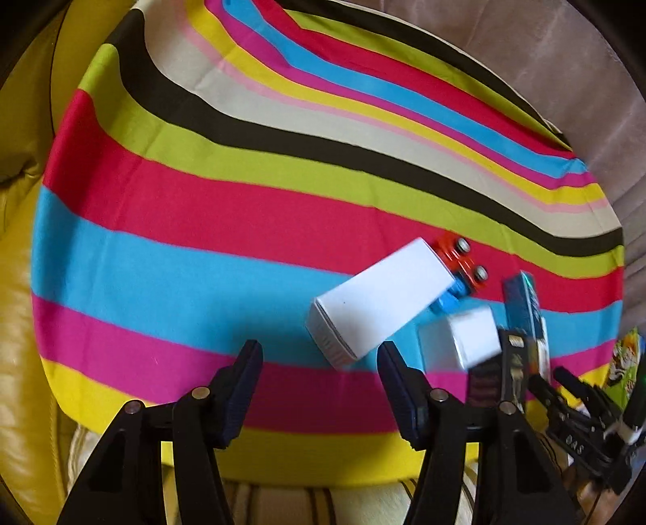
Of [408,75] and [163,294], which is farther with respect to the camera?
[408,75]

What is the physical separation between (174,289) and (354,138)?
23.0 centimetres

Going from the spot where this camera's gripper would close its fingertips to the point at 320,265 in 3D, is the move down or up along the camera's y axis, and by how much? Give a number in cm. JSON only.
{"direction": "up", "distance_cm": 4.5}

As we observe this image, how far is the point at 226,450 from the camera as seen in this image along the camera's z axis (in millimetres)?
114

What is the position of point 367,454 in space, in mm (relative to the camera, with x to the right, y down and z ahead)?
(31, 112, 129)

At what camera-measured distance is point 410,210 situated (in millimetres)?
213

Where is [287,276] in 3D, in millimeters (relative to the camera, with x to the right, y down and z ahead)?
(-20, -2, 163)

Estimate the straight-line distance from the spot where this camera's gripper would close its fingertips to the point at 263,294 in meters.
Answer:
0.05

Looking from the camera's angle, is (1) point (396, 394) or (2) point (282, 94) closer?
(1) point (396, 394)

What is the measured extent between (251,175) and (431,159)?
219mm

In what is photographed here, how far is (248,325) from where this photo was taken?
0.14 m

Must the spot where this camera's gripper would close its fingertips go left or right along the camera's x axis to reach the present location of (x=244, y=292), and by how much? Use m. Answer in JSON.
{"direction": "left", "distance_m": 0.047}

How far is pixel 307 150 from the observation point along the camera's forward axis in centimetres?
21.4

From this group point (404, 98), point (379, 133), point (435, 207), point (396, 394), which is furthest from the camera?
point (404, 98)

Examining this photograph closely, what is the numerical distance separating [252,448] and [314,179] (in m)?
0.20

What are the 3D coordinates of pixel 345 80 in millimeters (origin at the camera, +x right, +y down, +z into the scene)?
(43, -319, 304)

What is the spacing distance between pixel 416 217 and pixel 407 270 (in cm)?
10.0

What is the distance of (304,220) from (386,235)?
0.07m

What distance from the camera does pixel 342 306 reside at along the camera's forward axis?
0.12m

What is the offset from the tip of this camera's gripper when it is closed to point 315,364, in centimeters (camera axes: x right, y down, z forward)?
(-0.2, 1.7, 1.4)

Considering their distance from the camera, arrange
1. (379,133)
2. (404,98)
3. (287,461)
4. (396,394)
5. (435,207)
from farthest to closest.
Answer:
(404,98) > (379,133) > (435,207) > (287,461) > (396,394)

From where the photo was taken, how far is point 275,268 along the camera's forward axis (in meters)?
0.16

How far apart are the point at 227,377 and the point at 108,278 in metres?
0.13

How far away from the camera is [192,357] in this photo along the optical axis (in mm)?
129

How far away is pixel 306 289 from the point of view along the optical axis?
16.2cm

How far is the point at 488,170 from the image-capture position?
0.31 metres

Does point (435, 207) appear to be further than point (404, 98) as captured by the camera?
No
